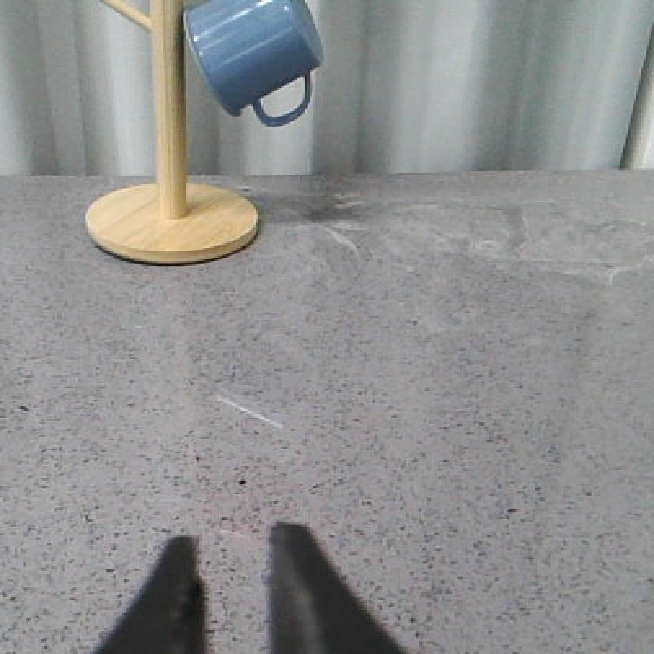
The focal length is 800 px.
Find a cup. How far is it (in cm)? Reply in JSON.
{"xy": [255, 48], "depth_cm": 49.1}
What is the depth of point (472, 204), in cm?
63.5
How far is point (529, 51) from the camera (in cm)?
67.9
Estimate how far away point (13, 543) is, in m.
0.327
